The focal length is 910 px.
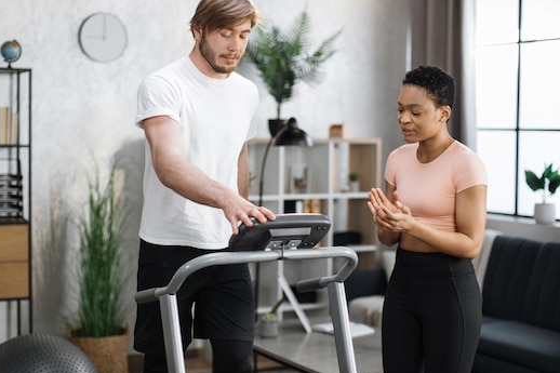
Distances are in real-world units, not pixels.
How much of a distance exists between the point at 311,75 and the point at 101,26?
1.39 m

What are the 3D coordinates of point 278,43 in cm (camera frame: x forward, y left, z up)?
(571, 1, 90)

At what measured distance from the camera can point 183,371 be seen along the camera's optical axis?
7.80 feet

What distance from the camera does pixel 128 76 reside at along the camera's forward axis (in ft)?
17.9

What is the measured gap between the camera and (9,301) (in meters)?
5.08

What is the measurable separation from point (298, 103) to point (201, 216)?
3.29m

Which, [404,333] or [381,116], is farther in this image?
[381,116]

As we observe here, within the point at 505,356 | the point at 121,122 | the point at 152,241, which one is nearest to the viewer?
the point at 152,241

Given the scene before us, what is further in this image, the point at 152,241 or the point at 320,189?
the point at 320,189

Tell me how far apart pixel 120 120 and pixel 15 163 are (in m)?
0.66

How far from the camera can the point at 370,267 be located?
608 centimetres

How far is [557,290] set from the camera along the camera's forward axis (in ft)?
16.0

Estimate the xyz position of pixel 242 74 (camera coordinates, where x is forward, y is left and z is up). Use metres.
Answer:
(5.77, 0.24, 0.72)

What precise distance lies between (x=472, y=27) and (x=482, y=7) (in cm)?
37

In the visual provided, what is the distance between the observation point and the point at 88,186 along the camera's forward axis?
5390 mm

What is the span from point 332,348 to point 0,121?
220 centimetres

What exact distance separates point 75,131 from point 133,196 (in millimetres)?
529

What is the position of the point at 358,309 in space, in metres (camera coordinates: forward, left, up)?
(5.47, -0.47, -0.74)

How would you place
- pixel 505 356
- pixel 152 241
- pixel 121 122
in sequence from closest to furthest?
1. pixel 152 241
2. pixel 505 356
3. pixel 121 122

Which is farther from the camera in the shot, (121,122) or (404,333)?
(121,122)

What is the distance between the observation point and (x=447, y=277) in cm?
285

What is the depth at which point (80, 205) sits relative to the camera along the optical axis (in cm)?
537

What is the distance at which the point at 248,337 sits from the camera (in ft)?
9.48
